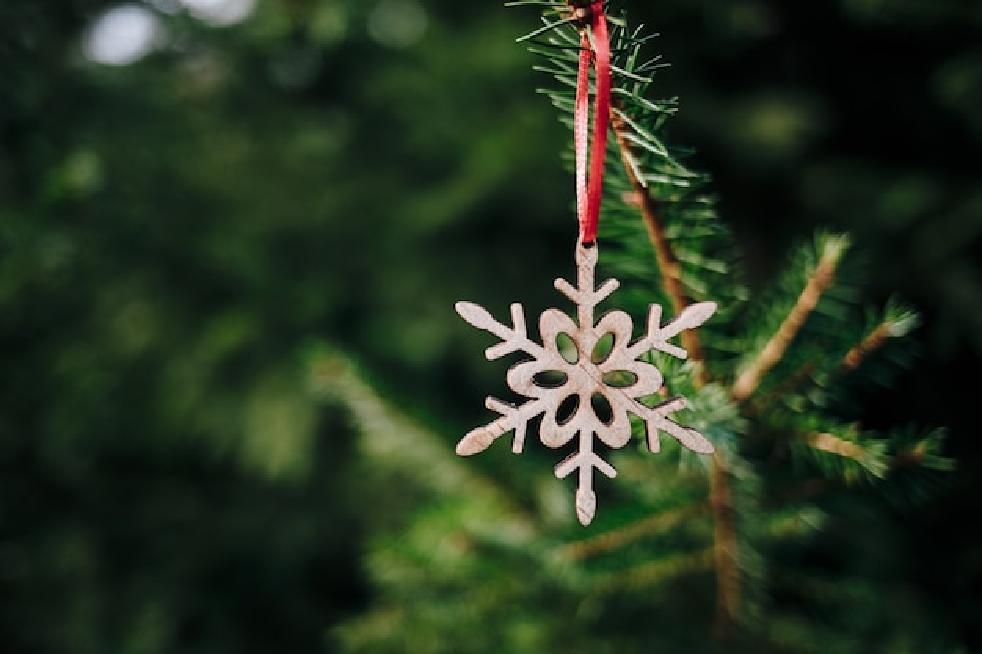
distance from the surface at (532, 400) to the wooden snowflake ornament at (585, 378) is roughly 1.6 cm
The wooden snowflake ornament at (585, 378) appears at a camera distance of 29.3 cm.
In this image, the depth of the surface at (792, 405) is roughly 33.3 cm.
